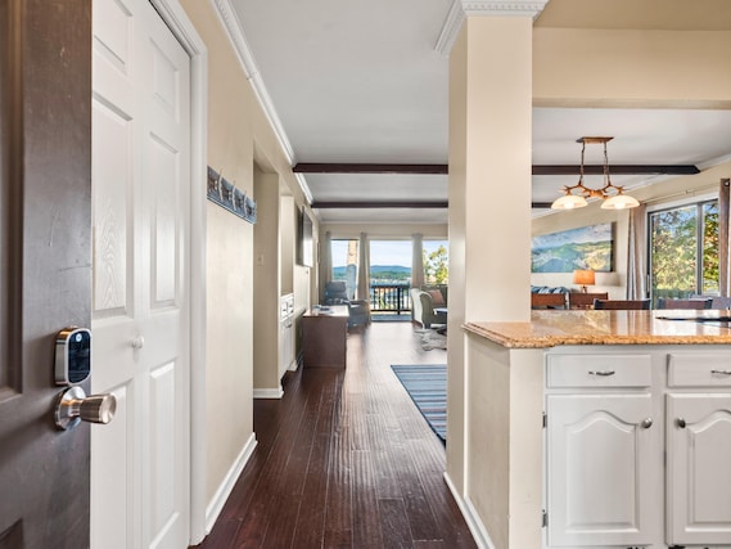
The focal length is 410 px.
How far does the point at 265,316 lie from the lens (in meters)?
3.81

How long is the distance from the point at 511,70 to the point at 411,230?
8814mm

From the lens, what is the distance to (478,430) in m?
1.85

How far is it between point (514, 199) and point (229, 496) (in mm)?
2067

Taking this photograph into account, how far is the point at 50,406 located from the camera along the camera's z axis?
0.58m

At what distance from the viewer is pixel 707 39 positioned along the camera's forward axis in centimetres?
229

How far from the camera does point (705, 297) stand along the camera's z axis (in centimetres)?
468

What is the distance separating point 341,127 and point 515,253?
2381mm

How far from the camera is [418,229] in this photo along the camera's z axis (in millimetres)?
10794

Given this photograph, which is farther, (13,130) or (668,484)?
(668,484)

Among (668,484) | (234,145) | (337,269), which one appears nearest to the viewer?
(668,484)

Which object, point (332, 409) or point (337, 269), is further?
point (337, 269)

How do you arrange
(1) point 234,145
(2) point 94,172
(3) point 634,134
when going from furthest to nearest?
(3) point 634,134
(1) point 234,145
(2) point 94,172

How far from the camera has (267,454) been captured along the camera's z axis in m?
2.61

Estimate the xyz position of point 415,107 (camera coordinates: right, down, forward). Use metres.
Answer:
(0.40, -1.35, 3.34)

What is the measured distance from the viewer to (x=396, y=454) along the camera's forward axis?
2607 millimetres

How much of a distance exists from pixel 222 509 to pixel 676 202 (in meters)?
6.71

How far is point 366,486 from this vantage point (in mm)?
2219

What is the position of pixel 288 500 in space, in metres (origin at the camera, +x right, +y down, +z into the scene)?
(-0.39, 1.14, 2.08)

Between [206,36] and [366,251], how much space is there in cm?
896

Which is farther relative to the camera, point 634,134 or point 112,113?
point 634,134

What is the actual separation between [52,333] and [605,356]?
5.55 ft

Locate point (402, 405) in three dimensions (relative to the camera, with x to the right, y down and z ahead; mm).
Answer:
(319, 1127, 3548)
